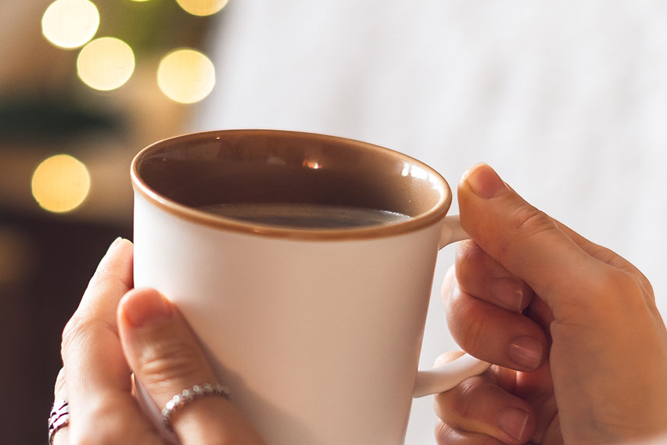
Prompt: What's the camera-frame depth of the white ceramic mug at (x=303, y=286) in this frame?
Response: Estimated at 0.412 m.

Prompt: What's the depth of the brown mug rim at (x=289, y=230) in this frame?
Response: Estimated at 0.405 m.

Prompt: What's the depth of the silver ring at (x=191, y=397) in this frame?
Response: Estimated at 0.425 m.

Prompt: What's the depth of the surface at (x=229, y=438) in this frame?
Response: Estimated at 0.420 m.

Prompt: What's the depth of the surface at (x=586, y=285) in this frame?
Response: Estimated at 0.496 m.

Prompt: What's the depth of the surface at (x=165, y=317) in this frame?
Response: Estimated at 0.426 m.

